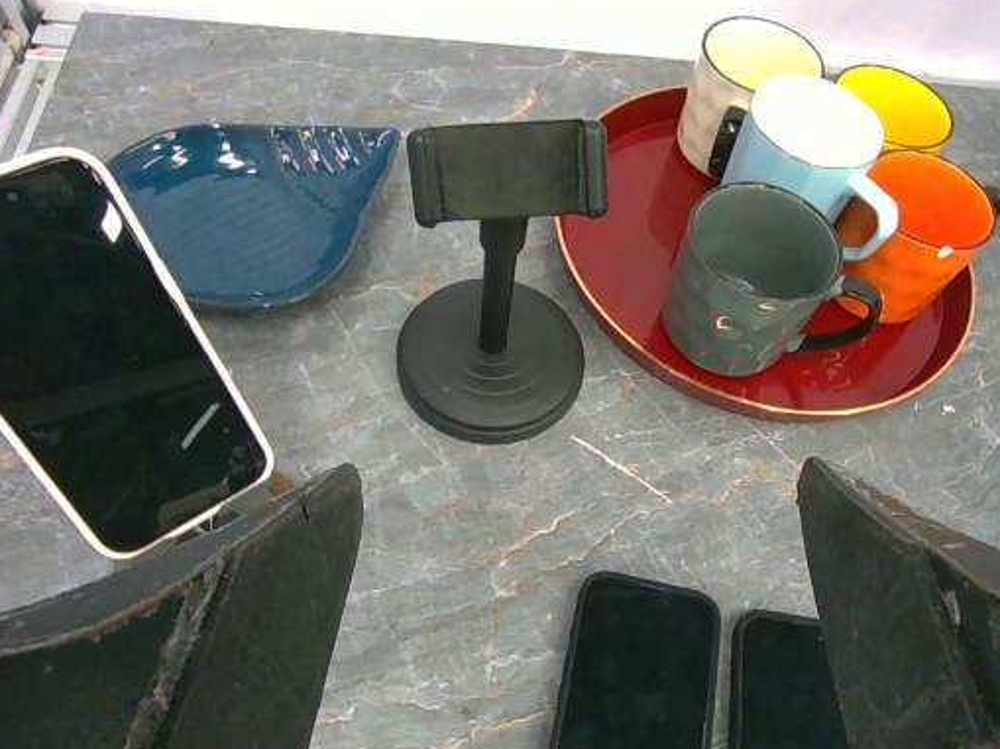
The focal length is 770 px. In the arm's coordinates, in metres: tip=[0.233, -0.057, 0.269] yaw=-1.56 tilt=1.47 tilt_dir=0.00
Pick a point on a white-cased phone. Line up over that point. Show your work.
White-cased phone: at (97, 354)
Spot straight below the gripper: (499, 726)
Offset right in the image ≈ -0.164 m
Offset up in the image ≈ 0.100 m
Image right, in the arm's axes = (cos(yaw), sin(yaw)) = (cos(-1.56), sin(-1.56)) = (0.011, -1.000)
Image up, in the arm's axes = (-sin(yaw), cos(yaw)) = (1.000, 0.011)
Move = offset right * image right + offset up * image up = -0.164 * (0.011, -1.000) + 0.100 * (1.000, 0.011) = (0.098, 0.165) m
Target = tip + move = (0.233, -0.057) + (0.098, 0.165) = (0.331, 0.108) m
Distance to move = sqrt(0.098^2 + 0.165^2) = 0.192 m
Lined up before moving (within 0.02 m)? 0.192 >= 0.02, so no
